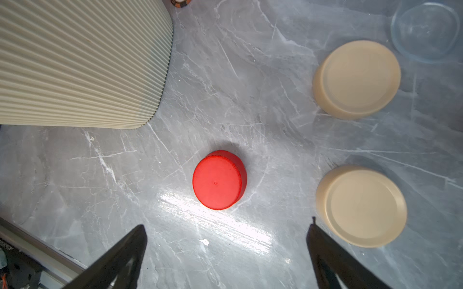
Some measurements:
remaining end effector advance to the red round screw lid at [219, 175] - 10.0 cm
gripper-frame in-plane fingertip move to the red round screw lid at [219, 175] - left: 1.0 cm, then down: 3.7 cm
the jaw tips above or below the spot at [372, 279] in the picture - above
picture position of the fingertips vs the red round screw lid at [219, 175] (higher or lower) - lower
